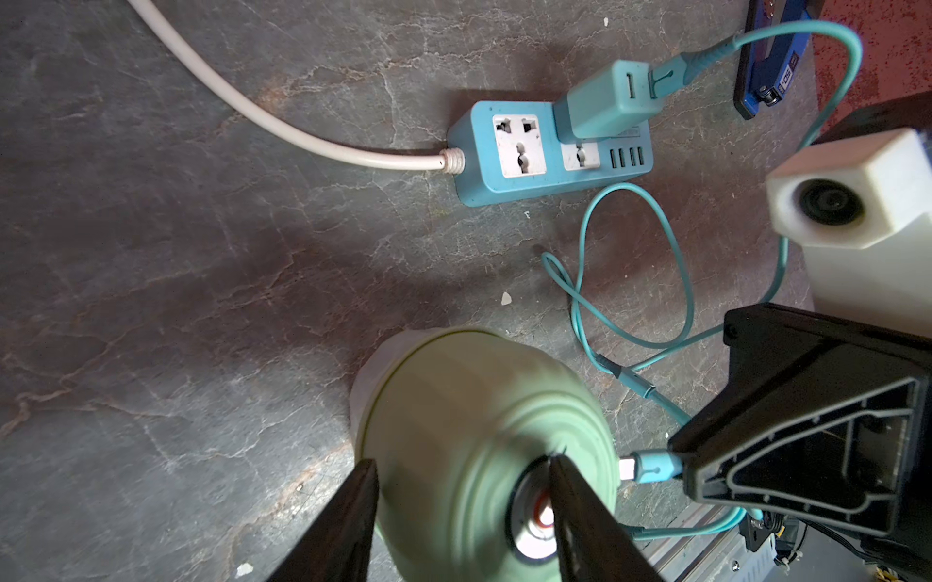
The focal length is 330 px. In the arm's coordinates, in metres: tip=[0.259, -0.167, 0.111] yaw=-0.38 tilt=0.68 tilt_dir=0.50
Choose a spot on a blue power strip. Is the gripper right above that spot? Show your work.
Blue power strip: pixel (506, 174)
Going straight down, the gripper lands at: (463, 473)
Offset right in the picture ≈ 0.064 m
Offset up in the picture ≈ 0.116 m
Picture right, in the arm's axes = (cos(yaw), sin(yaw)) = (cos(-0.38), sin(-0.38)) = (0.929, -0.371)
Picture up, in the arm's axes = (-sin(yaw), cos(yaw)) = (0.371, 0.929)
Move = offset right * picture right + offset up * picture up = 0.064 * (0.929, -0.371) + 0.116 * (0.371, 0.929) = (0.102, 0.084) m
Target = tip + move = (0.259, -0.167) + (0.102, 0.084) = (0.361, -0.083) m
Length of the move = sqrt(0.102^2 + 0.084^2) = 0.132 m
Lined up (within 0.02 m)? 0.132 >= 0.02, so no
